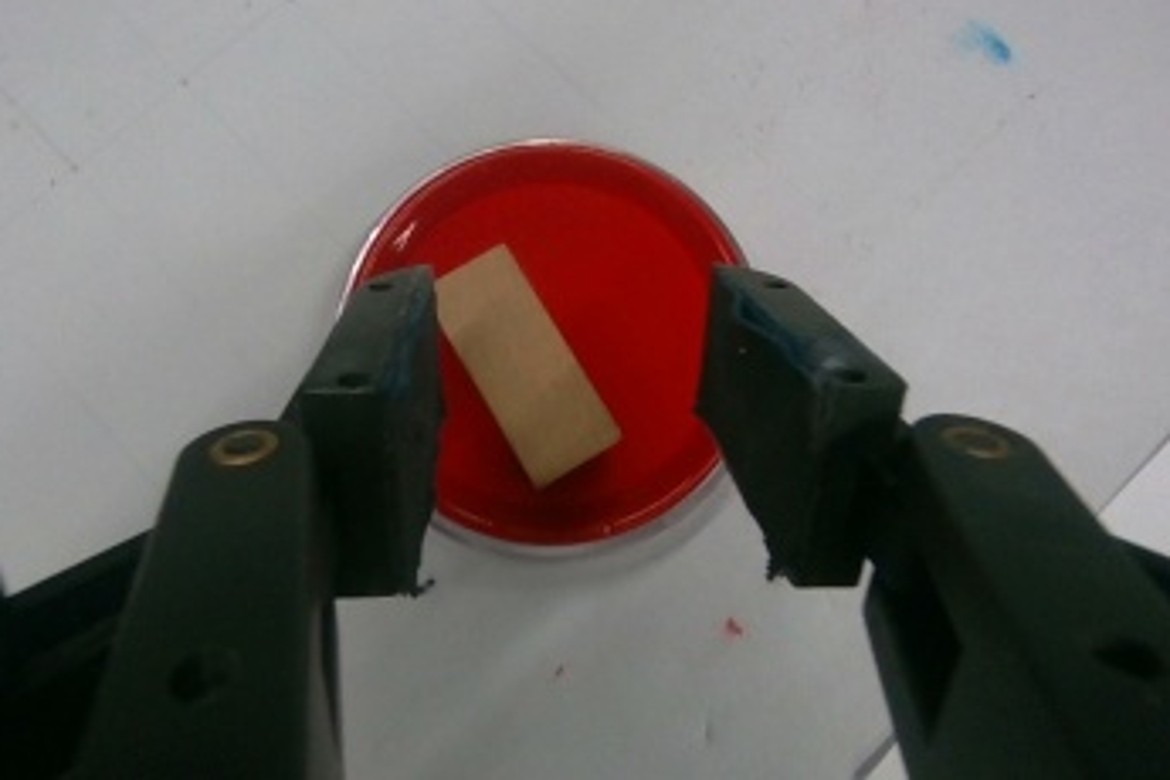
[request] How much is the width of the small tan block at [527, 364]? (Unit: millimeters) A rough figure will do.
[reply] 15 mm.
[request] Give the depth of the small tan block at [527, 364] relative to the camera.
A) 241 mm B) 110 mm
[reply] B)
[request] How long is it, the small tan block at [527, 364]?
A) 63 mm B) 33 mm
[reply] B)
